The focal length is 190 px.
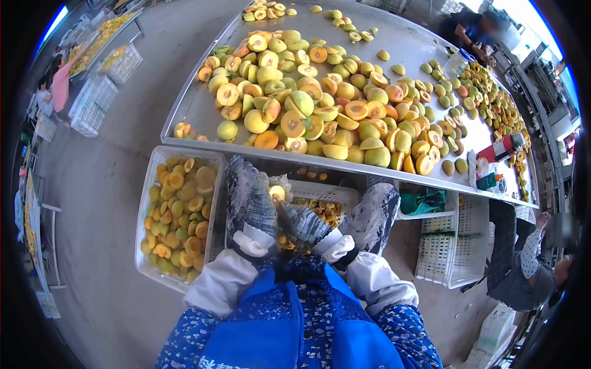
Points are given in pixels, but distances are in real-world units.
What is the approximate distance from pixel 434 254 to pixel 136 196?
5.670ft

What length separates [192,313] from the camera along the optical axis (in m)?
0.214

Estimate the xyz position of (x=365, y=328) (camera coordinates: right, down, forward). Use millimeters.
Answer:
(82, 185, 165)

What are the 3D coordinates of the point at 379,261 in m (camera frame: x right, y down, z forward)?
(0.164, 0.172, 0.332)

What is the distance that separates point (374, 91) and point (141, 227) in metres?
1.017

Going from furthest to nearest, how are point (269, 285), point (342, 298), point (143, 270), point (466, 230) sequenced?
point (466, 230)
point (143, 270)
point (269, 285)
point (342, 298)

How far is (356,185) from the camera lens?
885mm

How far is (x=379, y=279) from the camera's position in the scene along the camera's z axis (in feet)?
0.983

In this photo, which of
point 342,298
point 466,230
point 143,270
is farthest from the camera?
point 466,230

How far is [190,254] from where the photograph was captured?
21.49 inches

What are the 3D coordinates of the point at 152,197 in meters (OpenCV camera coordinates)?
(-0.646, 0.092, 0.653)

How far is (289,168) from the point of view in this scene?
900 mm

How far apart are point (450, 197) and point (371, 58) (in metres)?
0.716

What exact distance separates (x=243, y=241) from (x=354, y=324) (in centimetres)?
22.8

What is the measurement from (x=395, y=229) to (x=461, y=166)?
19.97 inches

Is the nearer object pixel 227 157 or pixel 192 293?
pixel 192 293

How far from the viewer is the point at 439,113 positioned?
1.976 feet

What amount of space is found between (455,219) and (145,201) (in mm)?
1334

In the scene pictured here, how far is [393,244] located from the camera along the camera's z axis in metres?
0.876

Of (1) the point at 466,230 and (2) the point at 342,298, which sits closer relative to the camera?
(2) the point at 342,298

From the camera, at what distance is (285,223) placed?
1.206ft

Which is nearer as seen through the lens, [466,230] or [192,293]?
[192,293]

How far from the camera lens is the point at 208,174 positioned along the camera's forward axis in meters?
0.644
